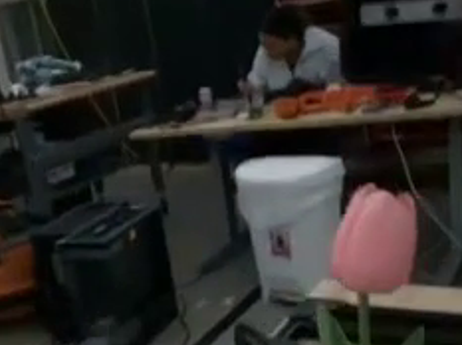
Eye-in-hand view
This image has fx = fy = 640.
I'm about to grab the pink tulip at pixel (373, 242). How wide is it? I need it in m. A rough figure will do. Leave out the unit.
0.03
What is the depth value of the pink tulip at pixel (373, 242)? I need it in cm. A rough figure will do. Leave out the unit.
27
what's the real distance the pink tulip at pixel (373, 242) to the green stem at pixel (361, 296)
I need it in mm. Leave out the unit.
30
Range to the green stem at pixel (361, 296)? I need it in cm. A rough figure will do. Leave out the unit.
29
